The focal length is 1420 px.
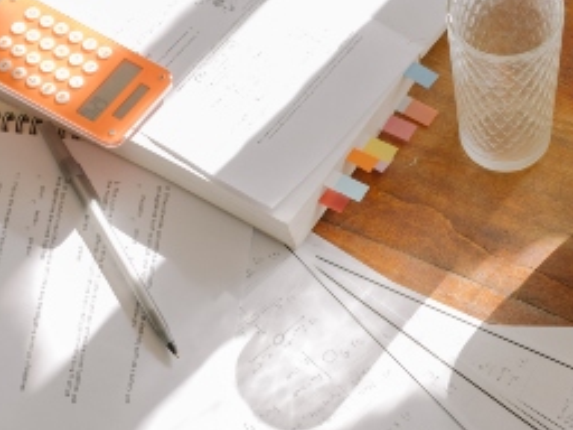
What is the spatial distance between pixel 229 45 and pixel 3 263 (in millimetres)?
219

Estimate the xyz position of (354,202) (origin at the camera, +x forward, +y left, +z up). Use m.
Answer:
(1.01, -0.05, 0.01)

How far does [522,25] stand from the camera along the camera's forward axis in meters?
1.01

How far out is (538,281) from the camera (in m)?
0.96

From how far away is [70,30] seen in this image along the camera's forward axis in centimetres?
106

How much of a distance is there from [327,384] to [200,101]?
227 mm

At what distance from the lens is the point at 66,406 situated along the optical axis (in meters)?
0.95

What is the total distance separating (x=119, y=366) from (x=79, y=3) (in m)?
0.28

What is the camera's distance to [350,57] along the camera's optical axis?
1033 millimetres

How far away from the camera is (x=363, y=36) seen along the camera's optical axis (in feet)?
3.41

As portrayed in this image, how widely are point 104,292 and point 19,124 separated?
0.16 meters

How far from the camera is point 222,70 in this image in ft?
3.41

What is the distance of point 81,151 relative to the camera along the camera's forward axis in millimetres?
1061

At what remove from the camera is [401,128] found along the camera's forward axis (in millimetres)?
1031

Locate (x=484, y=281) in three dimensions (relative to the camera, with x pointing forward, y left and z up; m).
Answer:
(0.96, -0.13, -0.05)

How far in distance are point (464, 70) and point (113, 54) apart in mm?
255

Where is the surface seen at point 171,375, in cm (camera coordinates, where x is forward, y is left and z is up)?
(95, 7, -10)

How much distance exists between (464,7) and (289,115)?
0.15m
